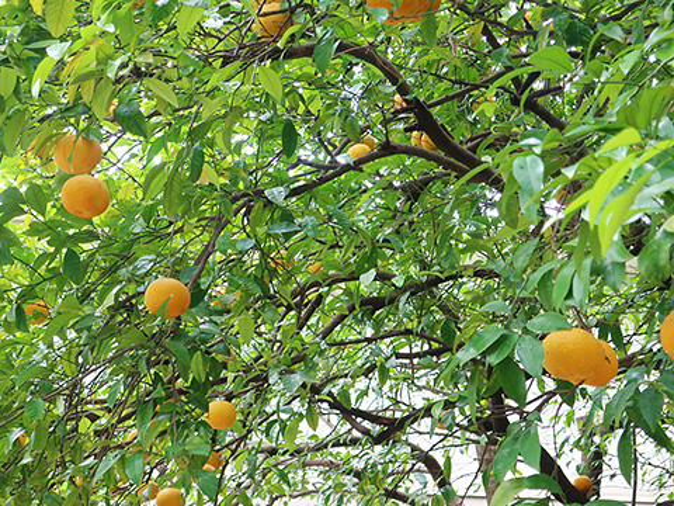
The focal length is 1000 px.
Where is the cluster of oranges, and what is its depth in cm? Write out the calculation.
Position in the image: (80, 183)
Opposite edges: (72, 135), (90, 217)
Span in the image = √((90 − 72)² + (217 − 135)²) = 84 px
Physical span ≈ 13.5 cm
Distance from the camera = focal length × physical span ÷ span in the image = 1000 × 13.5 ÷ 84 = 160.7 cm
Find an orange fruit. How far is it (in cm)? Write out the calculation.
Position in the image: (573, 354)
Opposite edges: (544, 347), (604, 361)
Span in the image = √((604 − 544)² + (361 − 347)²) = 62 px
Physical span ≈ 7.8 cm
Distance from the camera = focal length × physical span ÷ span in the image = 1000 × 7.8 ÷ 62 = 125.8 cm
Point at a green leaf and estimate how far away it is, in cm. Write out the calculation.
Position in the image: (626, 454)
Opposite edges: (625, 429), (628, 482)
Span in the image = √((628 − 625)² + (482 − 429)²) = 53 px
Physical span ≈ 7.5 cm
Distance from the camera = focal length × physical span ÷ span in the image = 1000 × 7.5 ÷ 53 = 141.5 cm
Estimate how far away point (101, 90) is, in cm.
132.9
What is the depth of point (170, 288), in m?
1.509
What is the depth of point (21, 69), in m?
1.419
